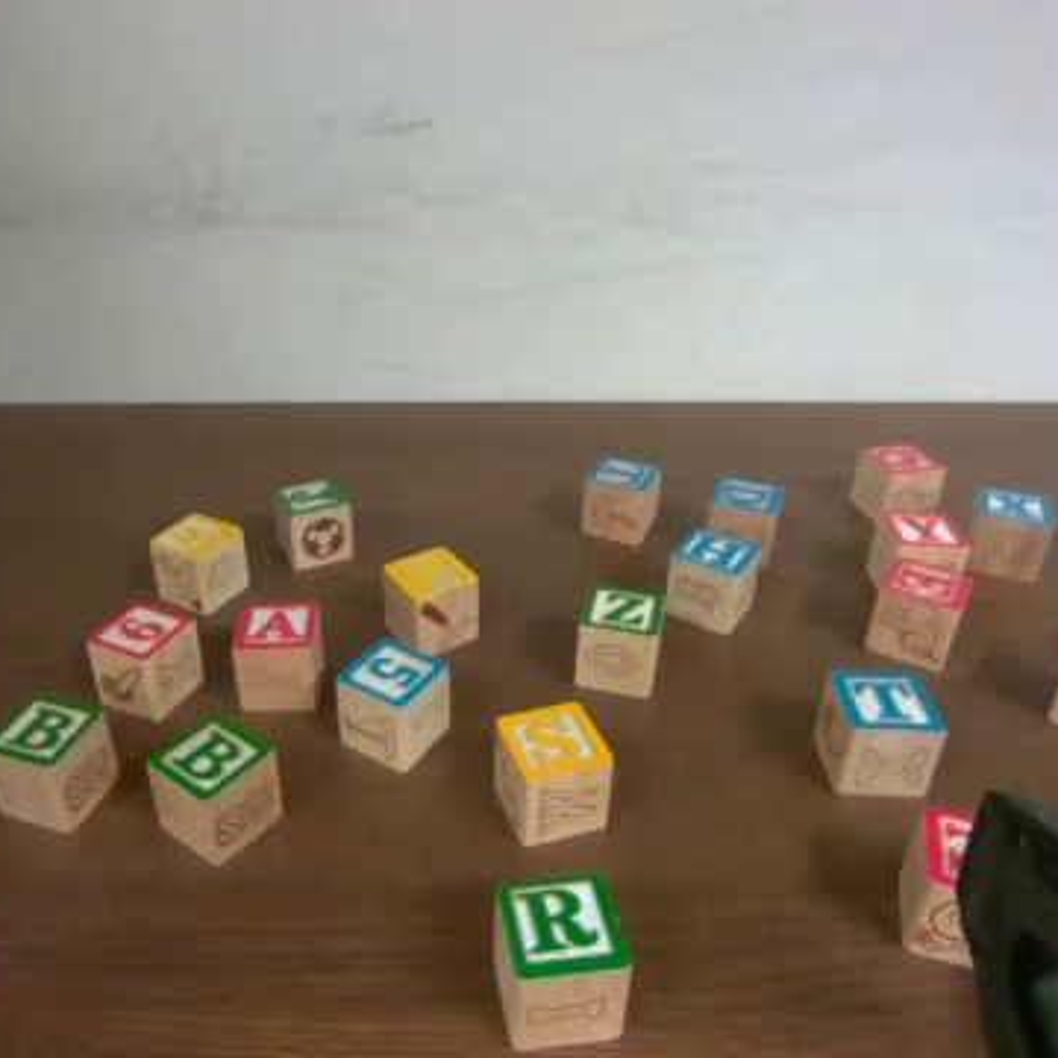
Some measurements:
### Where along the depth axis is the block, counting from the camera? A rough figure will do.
approximately 14 inches

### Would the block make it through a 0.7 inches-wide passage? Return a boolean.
false

